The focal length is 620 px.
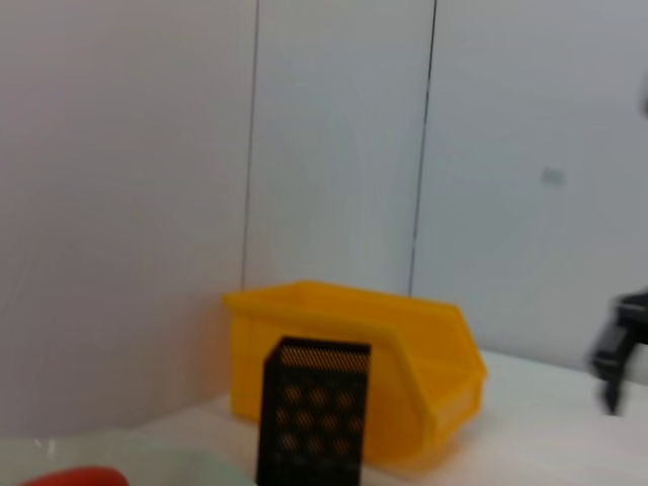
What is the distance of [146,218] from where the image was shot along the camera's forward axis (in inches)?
21.02

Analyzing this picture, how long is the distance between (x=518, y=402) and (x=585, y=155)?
0.36 metres

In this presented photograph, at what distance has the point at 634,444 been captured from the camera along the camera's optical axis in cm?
58.9

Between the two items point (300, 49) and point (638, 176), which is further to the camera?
point (638, 176)

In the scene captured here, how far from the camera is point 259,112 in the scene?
647 mm

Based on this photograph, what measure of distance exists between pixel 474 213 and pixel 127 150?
1.856 feet

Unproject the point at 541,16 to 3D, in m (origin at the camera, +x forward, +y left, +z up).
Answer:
(0.857, -0.308, 0.316)

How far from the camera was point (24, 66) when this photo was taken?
0.43 m

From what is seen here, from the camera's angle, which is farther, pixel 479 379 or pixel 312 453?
pixel 479 379

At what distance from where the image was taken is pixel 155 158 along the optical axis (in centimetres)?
53.5

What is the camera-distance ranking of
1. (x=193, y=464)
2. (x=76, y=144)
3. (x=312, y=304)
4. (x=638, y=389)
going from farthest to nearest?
(x=638, y=389)
(x=312, y=304)
(x=76, y=144)
(x=193, y=464)

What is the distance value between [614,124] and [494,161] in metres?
0.16

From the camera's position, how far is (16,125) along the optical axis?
0.43 meters

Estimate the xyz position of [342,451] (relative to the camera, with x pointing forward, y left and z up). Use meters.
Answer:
(0.411, -0.017, -0.136)

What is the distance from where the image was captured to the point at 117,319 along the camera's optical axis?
52.2 cm

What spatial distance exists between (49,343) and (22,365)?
0.078 ft

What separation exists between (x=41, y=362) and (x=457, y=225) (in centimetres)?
63.8

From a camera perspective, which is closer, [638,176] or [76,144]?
[76,144]

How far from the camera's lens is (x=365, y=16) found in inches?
31.30

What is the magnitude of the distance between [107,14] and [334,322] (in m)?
0.30

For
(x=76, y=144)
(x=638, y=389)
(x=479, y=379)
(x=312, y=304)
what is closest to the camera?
(x=76, y=144)

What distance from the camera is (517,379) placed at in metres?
0.78

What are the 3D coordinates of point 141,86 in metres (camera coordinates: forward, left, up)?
(0.516, 0.146, 0.133)
